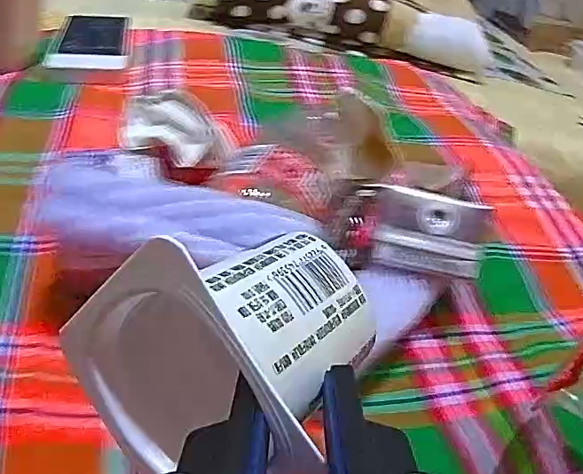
* **pixel of the white cup:** x=218, y=337
* **the surface at x=280, y=449 depth (cm):** 10.8
* **the surface at x=49, y=108 camera distance (cm):** 35.6
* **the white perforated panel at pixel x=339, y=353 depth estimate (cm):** not in frame
